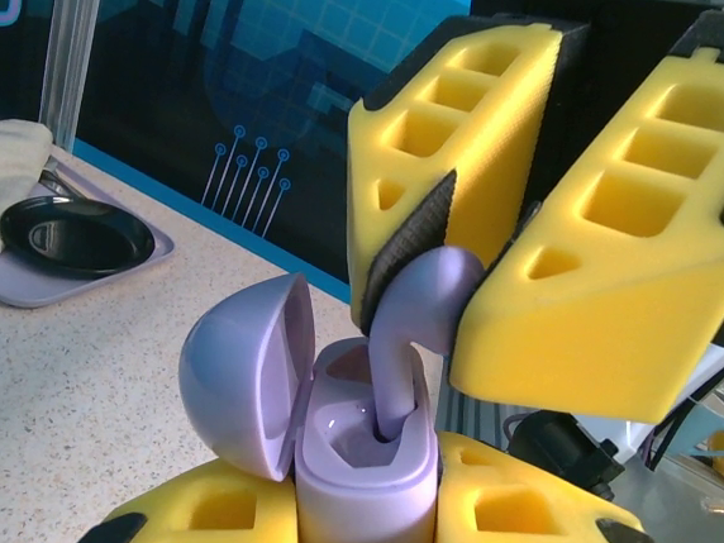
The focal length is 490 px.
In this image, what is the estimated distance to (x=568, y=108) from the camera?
10.9cm

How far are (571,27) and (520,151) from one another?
0.084 feet

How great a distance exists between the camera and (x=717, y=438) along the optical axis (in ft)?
2.449

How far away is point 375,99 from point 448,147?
2.1cm

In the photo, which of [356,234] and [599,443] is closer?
[356,234]

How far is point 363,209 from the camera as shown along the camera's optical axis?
0.074 m

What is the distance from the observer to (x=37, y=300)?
450mm

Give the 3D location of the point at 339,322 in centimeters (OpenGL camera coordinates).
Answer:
(-3.0, -6.8, -66.4)

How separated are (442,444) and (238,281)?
58.6 cm

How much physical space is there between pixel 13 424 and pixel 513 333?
42.0 centimetres

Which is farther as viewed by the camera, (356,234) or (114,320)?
(114,320)

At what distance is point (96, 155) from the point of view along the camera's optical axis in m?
0.785

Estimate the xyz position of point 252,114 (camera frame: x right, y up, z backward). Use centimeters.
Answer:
(-15.7, 22.5, -71.2)

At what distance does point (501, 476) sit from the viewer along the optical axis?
0.070m

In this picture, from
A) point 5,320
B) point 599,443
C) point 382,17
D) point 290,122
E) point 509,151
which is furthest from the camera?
point 290,122

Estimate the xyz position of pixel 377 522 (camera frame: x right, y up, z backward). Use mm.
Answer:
(2, -32, -61)

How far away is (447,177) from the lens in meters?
0.075

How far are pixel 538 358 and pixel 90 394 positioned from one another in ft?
1.429

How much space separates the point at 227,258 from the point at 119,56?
347 millimetres

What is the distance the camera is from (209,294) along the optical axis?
0.591 metres

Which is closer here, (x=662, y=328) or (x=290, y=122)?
(x=662, y=328)

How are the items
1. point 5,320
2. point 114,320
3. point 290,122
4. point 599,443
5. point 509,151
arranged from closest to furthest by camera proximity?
point 509,151 → point 599,443 → point 5,320 → point 114,320 → point 290,122

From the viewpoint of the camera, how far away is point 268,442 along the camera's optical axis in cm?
6.4
